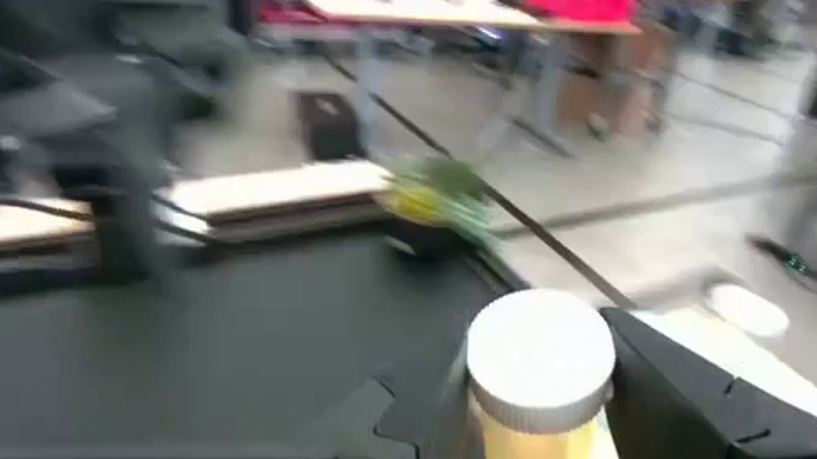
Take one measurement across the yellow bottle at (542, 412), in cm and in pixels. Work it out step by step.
Physical span ~ 1.9 cm
Endpoints: (479, 412), (597, 412)
Apparent span = 597 - 479 = 118 px
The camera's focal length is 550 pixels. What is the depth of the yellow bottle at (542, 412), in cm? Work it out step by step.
Distance = focal length * physical span / apparent span = 550 * 1.9 / 118 = 8.9 cm
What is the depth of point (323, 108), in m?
2.904
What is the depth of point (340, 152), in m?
2.858
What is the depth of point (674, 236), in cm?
259.2
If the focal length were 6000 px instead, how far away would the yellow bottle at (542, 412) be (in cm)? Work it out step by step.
Distance = focal length * physical span / apparent span = 6000 * 1.9 / 118 = 96.6 cm
